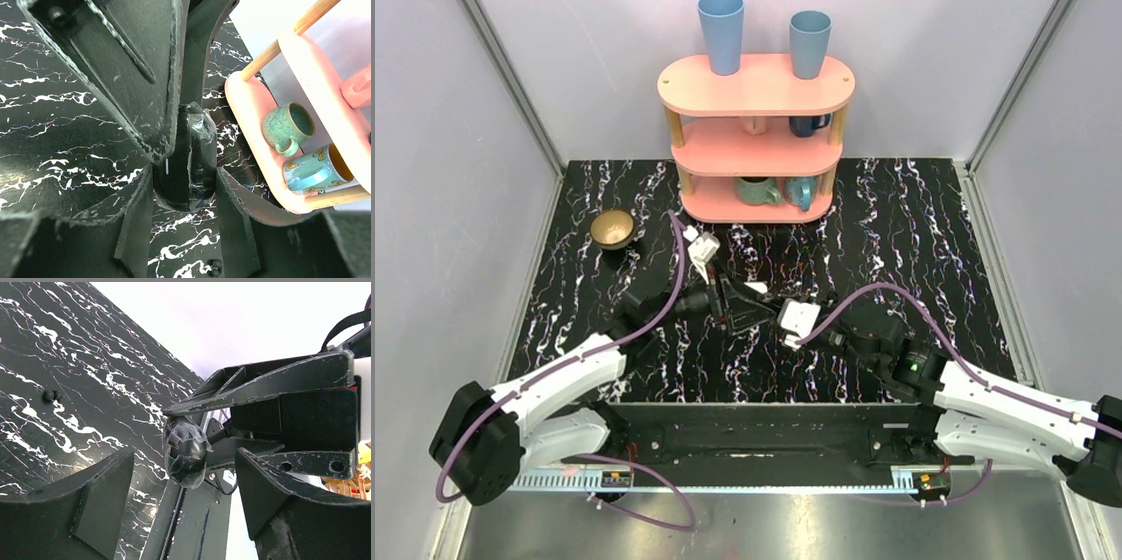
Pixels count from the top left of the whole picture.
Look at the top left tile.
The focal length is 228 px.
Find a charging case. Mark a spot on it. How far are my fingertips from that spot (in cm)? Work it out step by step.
Where the fingertips would meet: pixel (185, 170), depth ≈ 14.9 cm
Charging case: pixel (194, 150), depth ≈ 12.4 cm
Ahead = object depth - fingertip depth = 12.4 - 14.9 = -2.5 cm
Right of the fingertips ≈ 0.5 cm
Down from the fingertips ≈ -1.5 cm
Total distance = sqrt(ahead^2 + right^2 + down^2) = sqrt((-2.5)^2 + 0.5^2 + (-1.5)^2) = 3.0 cm
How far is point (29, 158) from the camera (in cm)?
30.3
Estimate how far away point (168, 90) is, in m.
0.095
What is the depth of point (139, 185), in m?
0.112
